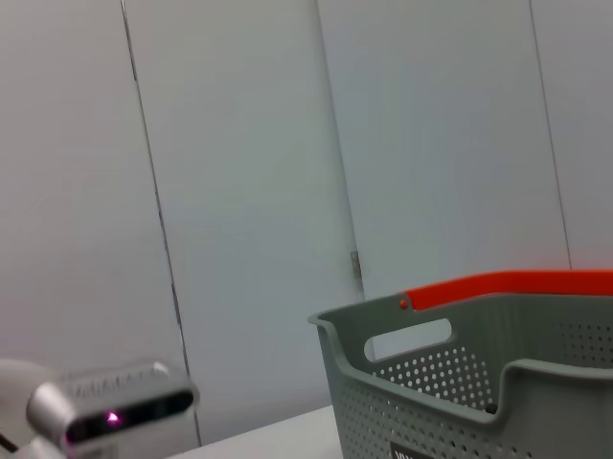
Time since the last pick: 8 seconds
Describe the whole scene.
A grey plastic basket with a red handle stands on the right, in front of tall white panels. At the lower left is a blurry silver device with a dark front and a small pinkish-purple light. A white surface runs along the bottom between them.
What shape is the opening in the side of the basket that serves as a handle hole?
A long, rounded slot
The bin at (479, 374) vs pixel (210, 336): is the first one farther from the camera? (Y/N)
N
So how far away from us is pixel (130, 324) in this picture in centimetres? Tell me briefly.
87 centimetres, roughly.
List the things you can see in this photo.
There is a grey basket with a red handle, a silver device with a dark front, a white surface and tall white panels.
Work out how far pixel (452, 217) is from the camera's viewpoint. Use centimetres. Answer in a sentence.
It's roughly 75 centimetres from the lens.
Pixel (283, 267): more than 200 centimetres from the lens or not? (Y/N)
N
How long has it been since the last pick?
It has been 8 seconds since the last pick.
